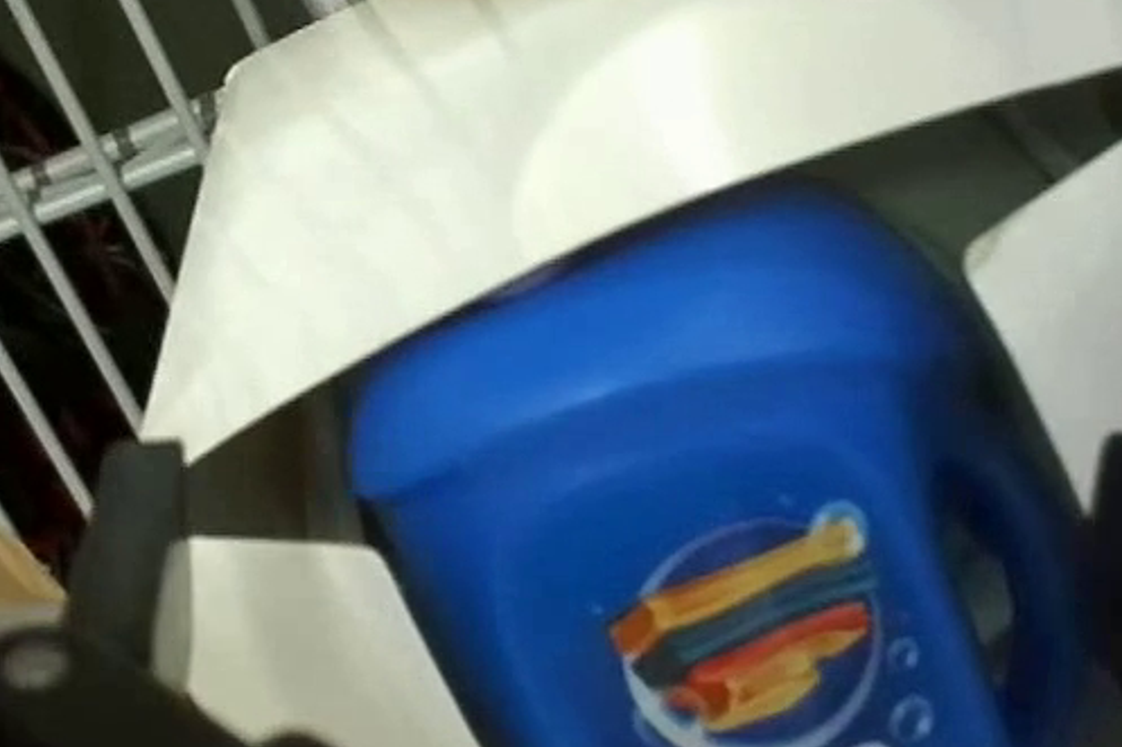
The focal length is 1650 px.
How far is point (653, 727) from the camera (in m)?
0.189
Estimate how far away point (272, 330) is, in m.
0.213
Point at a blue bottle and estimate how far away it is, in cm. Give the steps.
Position in the image: (678, 447)
Edges: (468, 717), (1020, 454)
Apparent span = √((1020 - 468)² + (717 - 454)²) = 611 px
Real span ≈ 7.0 cm
Distance = focal length × real span / apparent span = 1650 × 7.0 / 611 = 18.9 cm
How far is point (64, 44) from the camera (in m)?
0.321
